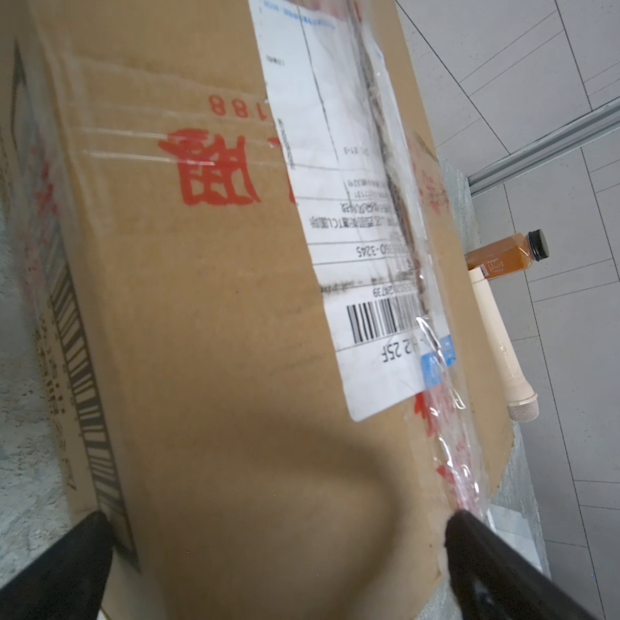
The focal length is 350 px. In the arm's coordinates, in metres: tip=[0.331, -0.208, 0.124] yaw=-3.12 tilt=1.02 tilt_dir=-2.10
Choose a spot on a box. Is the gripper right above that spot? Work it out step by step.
Box: pixel (275, 509)
Where the gripper would land: (274, 531)
Gap right in the image ≈ -0.008 m
Gap up in the image ≈ 0.006 m
Image right, in the arm's axes = (cos(yaw), sin(yaw)) = (cos(-3.12), sin(-3.12)) = (-1.000, -0.022)
Image up, in the arm's axes = (-sin(yaw), cos(yaw)) = (0.022, -1.000)
Move = gap right × image right + gap up × image up = -0.008 × (-1.000, -0.022) + 0.006 × (0.022, -1.000) = (0.008, -0.006) m
Goal = tip + move = (0.331, -0.208) + (0.008, -0.006) = (0.339, -0.214) m
Length of the move = √(0.008² + (-0.006)²) = 0.010 m
Lined up (within 0.02 m)? 0.010 < 0.02, so yes
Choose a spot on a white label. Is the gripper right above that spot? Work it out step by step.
White label: pixel (316, 93)
Where the gripper would land: (274, 531)
Gap right in the image ≈ -0.004 m
Gap up in the image ≈ 0.123 m
Image right, in the arm's axes = (cos(yaw), sin(yaw)) = (cos(-3.12), sin(-3.12)) = (-1.000, -0.022)
Image up, in the arm's axes = (-sin(yaw), cos(yaw)) = (0.022, -1.000)
Move = gap right × image right + gap up × image up = -0.004 × (-1.000, -0.022) + 0.123 × (0.022, -1.000) = (0.007, -0.123) m
Goal = tip + move = (0.331, -0.208) + (0.007, -0.123) = (0.338, -0.331) m
Length of the move = √(0.007² + (-0.123)²) = 0.123 m
Lined up (within 0.02 m)? 0.123 ≥ 0.02, so no
